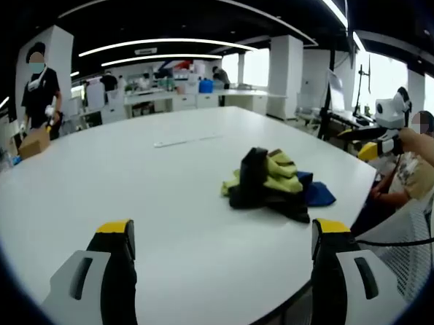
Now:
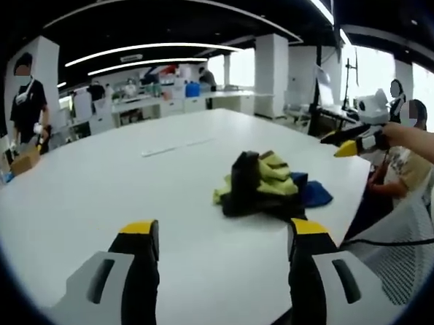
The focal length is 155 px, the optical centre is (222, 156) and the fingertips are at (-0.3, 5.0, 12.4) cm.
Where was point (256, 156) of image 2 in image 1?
[265, 153]
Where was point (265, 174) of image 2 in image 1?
[272, 170]
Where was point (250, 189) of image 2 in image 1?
[257, 184]
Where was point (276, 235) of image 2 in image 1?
[279, 230]
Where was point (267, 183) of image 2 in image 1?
[274, 179]
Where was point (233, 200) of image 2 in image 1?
[240, 193]
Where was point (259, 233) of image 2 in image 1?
[264, 227]
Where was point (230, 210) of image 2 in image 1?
[236, 202]
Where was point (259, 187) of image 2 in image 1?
[266, 182]
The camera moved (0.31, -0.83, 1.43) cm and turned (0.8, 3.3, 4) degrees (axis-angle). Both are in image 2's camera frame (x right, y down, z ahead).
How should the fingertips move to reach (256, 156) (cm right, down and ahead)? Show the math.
Same point in image 1: (265, 153)
Lens distortion: small
Without the rotation = (265, 153) rotated by (-0.8, -3.3, -4) degrees = (255, 153)
Disparity in y = 153 - 156 = -3 px, too small to triangulate
Depth ≈ 29.1 cm
Right of the camera ≈ 6.6 cm
Down from the camera ≈ 0.0 cm
Offset = (right, down, depth) - fingertips = (6.6, 0.0, 29.1) - (-0.3, 5.0, 12.4) = (6.9, -5.0, 16.7) cm
Between the fingers? no
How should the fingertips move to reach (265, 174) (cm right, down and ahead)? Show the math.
Same point in image 1: (272, 170)
Lens distortion: small
Without the rotation = (272, 170) rotated by (-0.8, -3.3, -4) degrees = (263, 169)
Disparity in y = 169 - 174 = -5 px, too small to triangulate
Depth ≈ 29.6 cm
Right of the camera ≈ 8.4 cm
Down from the camera ≈ 3.6 cm
Offset = (right, down, depth) - fingertips = (8.4, 3.6, 29.6) - (-0.3, 5.0, 12.4) = (8.7, -1.4, 17.2) cm
Between the fingers? no
